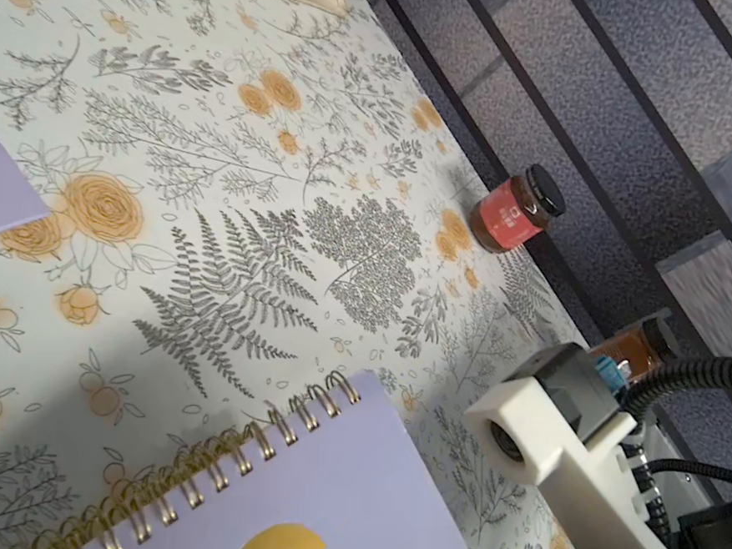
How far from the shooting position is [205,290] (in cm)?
31.6

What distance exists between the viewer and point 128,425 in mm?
249

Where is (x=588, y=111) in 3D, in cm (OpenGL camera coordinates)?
(26.7, 18.3, -67.6)

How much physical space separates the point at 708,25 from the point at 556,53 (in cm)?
15.6

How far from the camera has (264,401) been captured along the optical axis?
308 millimetres

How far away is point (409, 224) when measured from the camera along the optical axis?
518 millimetres

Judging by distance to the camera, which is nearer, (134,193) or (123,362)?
(123,362)

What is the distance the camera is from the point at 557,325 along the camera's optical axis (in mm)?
647

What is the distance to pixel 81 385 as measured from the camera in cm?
24.4

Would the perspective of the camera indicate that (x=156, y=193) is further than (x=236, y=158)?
No

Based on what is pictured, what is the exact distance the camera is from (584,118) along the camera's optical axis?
2.234ft

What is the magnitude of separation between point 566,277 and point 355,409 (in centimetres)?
59.9

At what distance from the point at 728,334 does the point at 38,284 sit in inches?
28.17

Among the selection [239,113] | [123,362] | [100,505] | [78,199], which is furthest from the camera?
[239,113]

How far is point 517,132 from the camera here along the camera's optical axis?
724mm

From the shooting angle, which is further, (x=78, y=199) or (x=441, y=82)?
(x=441, y=82)

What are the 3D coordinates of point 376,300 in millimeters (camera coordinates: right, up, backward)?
(8, -19, -425)

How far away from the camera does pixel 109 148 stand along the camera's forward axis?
1.033 feet

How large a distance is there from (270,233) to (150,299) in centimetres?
10.7

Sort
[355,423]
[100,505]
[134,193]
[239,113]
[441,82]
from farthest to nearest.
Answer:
[441,82] → [239,113] → [134,193] → [100,505] → [355,423]

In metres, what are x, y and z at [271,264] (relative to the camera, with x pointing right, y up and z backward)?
(-0.061, 0.006, -0.363)

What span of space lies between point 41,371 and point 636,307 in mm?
676
